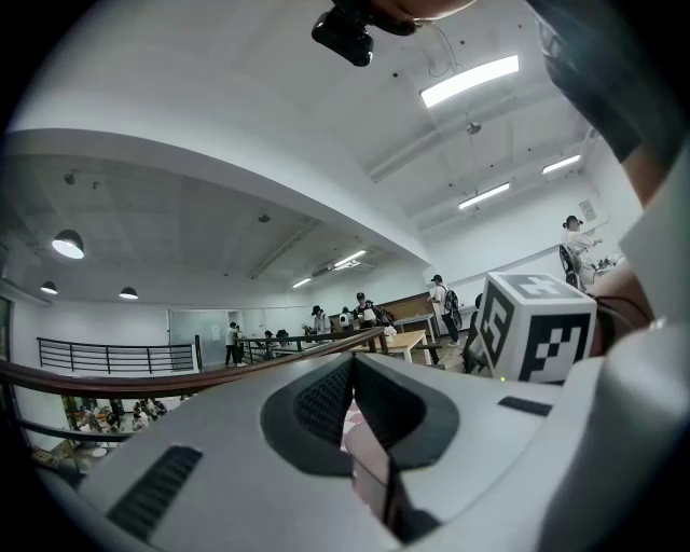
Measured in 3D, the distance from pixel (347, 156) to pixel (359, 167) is 0.9 feet.
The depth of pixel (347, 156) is 7.0 feet.
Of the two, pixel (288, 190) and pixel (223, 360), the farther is pixel (223, 360).
